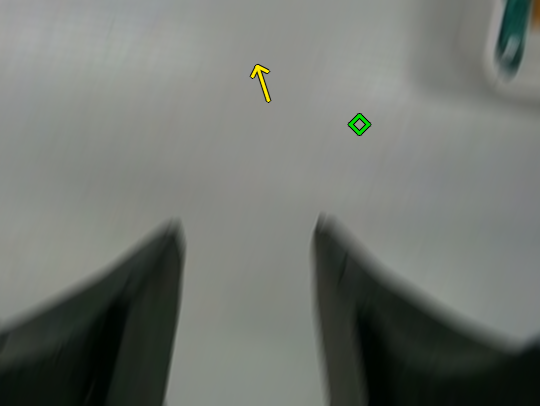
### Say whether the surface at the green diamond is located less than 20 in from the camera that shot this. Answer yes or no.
yes

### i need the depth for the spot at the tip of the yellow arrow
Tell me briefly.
Estimated at 10.5 in.

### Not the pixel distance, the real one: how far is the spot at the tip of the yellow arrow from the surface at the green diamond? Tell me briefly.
Looks like 2.3 in.

